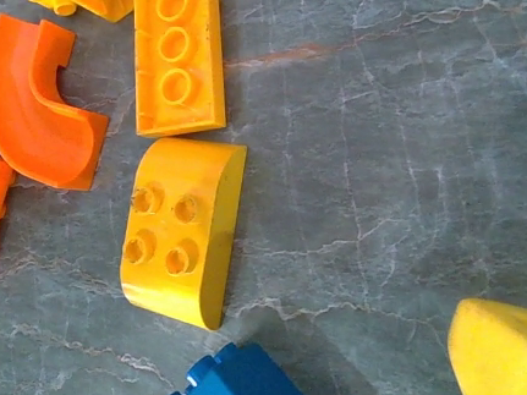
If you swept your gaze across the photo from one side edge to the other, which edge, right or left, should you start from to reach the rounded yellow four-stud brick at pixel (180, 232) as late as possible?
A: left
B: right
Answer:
B
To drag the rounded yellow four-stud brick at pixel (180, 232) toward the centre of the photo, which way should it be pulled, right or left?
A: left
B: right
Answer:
B
